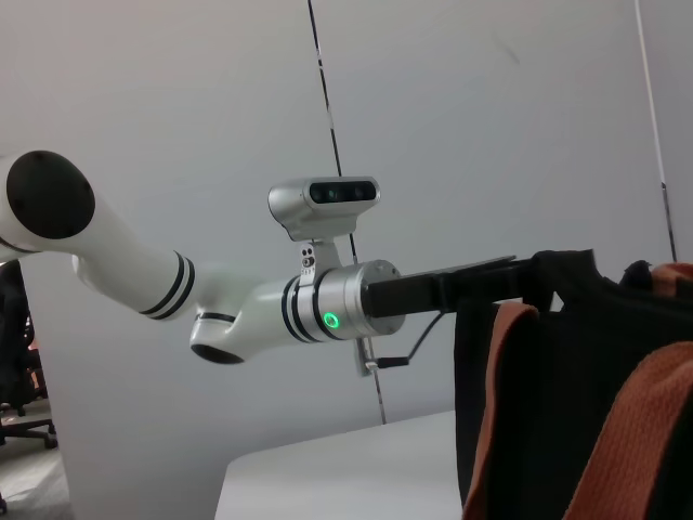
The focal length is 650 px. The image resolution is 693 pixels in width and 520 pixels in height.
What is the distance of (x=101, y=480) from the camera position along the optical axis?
80.4cm

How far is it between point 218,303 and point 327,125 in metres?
0.362

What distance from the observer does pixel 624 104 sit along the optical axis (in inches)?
32.94

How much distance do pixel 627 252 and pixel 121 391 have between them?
657 millimetres

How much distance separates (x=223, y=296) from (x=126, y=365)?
348 millimetres

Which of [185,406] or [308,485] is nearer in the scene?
[308,485]

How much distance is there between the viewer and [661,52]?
0.819m

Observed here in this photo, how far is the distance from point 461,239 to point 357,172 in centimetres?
15.7

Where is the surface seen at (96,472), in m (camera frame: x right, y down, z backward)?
(-0.311, 0.256, -0.803)

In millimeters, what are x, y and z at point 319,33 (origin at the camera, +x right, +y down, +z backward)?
(-41, -277, -798)

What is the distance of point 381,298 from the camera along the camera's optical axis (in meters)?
0.412

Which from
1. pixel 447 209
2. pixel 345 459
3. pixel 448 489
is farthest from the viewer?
pixel 447 209

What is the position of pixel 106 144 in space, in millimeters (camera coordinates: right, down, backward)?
(-292, -138, -780)

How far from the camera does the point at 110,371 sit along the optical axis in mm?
797

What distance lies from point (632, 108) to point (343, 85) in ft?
1.206

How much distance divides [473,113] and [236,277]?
43.5 centimetres

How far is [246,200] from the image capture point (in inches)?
31.52

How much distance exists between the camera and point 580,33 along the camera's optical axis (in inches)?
32.53

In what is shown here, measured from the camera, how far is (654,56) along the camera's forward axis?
82.5 centimetres

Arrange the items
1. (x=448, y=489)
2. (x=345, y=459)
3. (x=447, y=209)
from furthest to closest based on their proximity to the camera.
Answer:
1. (x=447, y=209)
2. (x=345, y=459)
3. (x=448, y=489)

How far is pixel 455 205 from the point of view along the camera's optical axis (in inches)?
32.53

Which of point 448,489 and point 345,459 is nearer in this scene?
point 448,489

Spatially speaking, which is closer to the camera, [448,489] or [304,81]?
[448,489]
